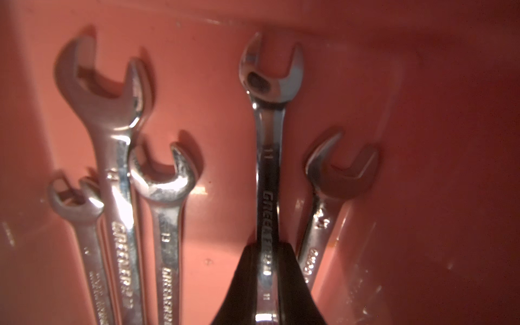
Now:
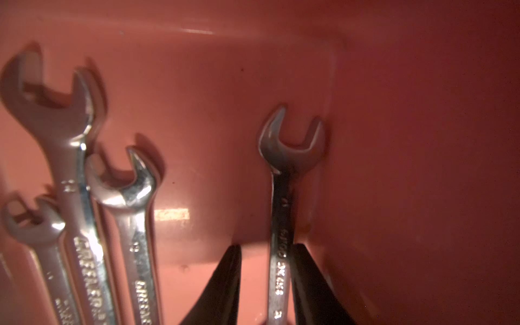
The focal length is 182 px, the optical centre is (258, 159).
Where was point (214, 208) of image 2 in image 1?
[243, 212]
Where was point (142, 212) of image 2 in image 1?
[177, 207]
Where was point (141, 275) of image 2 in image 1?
[169, 263]
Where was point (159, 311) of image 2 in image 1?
[180, 296]
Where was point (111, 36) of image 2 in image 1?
[159, 26]
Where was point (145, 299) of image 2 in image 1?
[169, 284]
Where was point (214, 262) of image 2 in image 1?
[236, 263]
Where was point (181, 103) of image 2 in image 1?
[223, 104]
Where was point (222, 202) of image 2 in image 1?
[251, 207]
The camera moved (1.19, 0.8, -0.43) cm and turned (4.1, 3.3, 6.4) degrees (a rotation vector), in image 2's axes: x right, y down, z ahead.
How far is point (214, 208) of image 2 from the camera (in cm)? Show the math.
In image 1: (243, 212)
Lens distortion: small
With the camera's turn undone = (243, 212) rotated by (-4.1, -3.3, -6.4) degrees = (239, 229)
Parallax in x = 239 - 214 = 25 px
Pixels from centre = 239 - 258 = -19 px
Depth = (focal length * move right - pixels from centre * move ahead) / parallax = (182 * 1.19 - (-19) * (-0.43)) / 25 = (216.58 - 8.17) / 25 = 208.41 / 25 = 8.3 cm
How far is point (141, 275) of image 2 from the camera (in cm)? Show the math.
In image 1: (169, 263)
Lens distortion: small, but non-square pixels can throw off triangulation
Depth by eye ~ 8.8 cm
